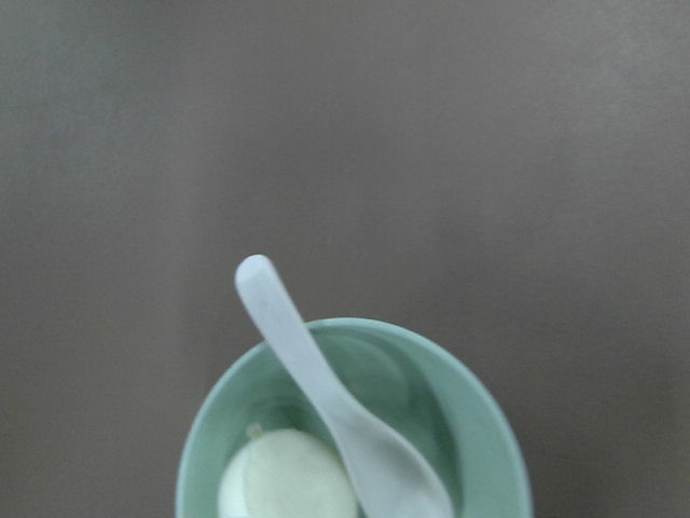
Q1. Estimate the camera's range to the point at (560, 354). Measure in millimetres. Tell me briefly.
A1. Looking through the camera, the point at (560, 354) is about 233 millimetres away.

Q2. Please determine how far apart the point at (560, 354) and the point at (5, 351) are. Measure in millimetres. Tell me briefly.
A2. The point at (560, 354) and the point at (5, 351) are 327 millimetres apart.

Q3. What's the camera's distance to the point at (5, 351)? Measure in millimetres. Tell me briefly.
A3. Along the camera's viewing axis, the point at (5, 351) is 315 millimetres out.

